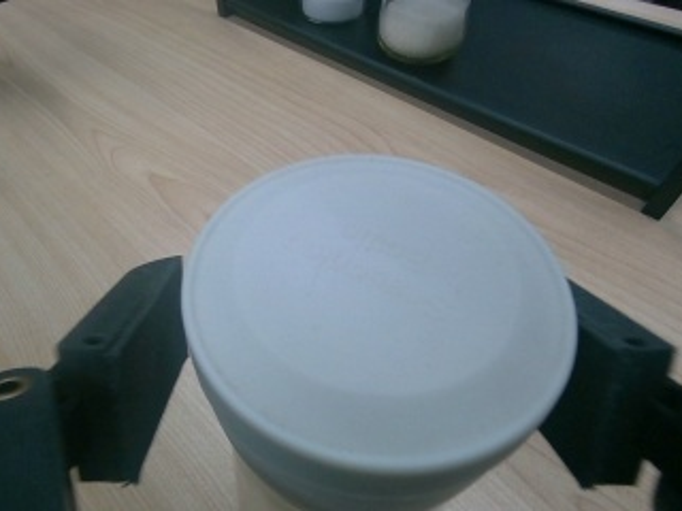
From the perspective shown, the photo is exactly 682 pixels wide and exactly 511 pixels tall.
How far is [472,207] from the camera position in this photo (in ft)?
0.307

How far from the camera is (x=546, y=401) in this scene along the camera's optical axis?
71 mm

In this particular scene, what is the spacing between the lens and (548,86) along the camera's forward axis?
37.8 centimetres

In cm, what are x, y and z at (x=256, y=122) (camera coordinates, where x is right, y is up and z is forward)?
(-6.7, 10.5, 36.2)

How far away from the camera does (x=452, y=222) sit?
91mm

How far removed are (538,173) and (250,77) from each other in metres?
0.253

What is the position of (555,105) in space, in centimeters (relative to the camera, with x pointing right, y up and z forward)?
(15.8, 11.2, 36.1)

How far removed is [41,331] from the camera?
0.236 metres

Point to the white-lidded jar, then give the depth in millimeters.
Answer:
(378, 320), 77 millimeters

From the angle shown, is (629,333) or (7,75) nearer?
(629,333)

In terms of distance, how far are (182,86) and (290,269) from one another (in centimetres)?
38.1

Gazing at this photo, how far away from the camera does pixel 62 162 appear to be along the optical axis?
0.332 m

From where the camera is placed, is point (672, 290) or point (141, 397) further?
point (672, 290)

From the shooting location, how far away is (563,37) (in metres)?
0.433

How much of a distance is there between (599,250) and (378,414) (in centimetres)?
26.1

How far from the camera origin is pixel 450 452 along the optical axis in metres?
0.065

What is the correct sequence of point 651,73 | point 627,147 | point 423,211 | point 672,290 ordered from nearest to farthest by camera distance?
1. point 423,211
2. point 672,290
3. point 627,147
4. point 651,73

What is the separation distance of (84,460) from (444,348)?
0.060m
